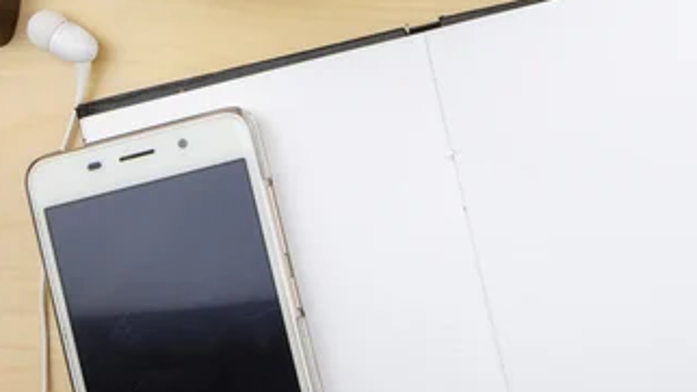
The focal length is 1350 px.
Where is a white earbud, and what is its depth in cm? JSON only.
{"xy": [66, 46], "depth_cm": 42.3}
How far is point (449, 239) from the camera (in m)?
0.412
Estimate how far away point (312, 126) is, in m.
0.413
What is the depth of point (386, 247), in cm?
41.3
